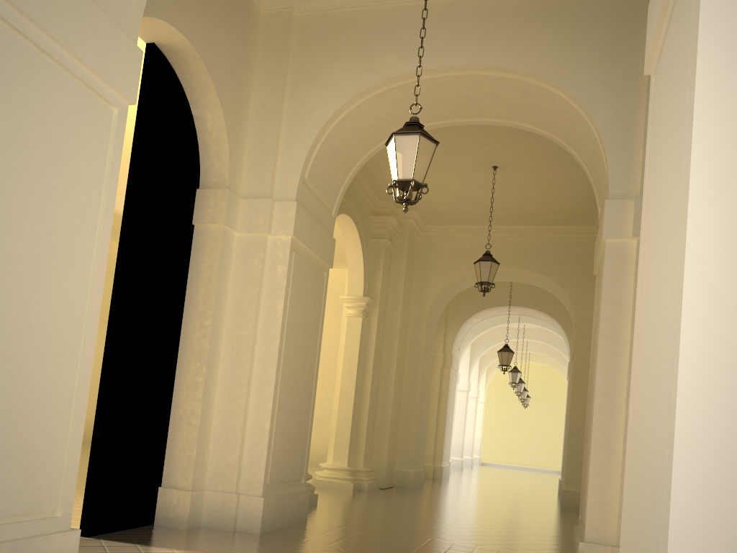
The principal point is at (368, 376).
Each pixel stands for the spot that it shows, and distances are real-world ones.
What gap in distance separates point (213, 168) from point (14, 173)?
13.2ft

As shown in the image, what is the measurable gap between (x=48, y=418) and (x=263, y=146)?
15.9 feet

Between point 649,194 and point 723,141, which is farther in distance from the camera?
point 649,194

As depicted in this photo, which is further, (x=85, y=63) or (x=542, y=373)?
(x=542, y=373)

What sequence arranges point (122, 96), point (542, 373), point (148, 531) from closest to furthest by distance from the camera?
point (122, 96) → point (148, 531) → point (542, 373)

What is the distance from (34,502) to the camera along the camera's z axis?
13.5 ft

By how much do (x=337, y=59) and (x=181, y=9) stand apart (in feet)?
6.72

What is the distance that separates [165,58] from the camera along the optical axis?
22.4ft

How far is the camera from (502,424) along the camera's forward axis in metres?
41.2

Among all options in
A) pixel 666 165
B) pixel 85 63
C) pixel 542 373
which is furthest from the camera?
pixel 542 373

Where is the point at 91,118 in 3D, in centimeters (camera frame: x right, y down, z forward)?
(-191, -178, 435)

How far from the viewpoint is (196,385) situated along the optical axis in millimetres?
7354

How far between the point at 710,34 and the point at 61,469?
4.35 metres

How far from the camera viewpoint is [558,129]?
791 centimetres

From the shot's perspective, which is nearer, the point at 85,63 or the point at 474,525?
the point at 85,63

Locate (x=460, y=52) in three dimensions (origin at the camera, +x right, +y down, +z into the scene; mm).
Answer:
(1067, -3769, 7331)

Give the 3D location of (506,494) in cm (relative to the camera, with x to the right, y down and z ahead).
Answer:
(368, 313, 1682)

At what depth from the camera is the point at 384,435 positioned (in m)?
14.8

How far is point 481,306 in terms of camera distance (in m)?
20.0

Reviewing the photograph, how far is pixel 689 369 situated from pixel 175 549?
5.17 metres

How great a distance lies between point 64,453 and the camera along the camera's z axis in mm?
4341

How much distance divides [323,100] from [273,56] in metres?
0.90

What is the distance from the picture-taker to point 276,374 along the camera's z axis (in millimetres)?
7536
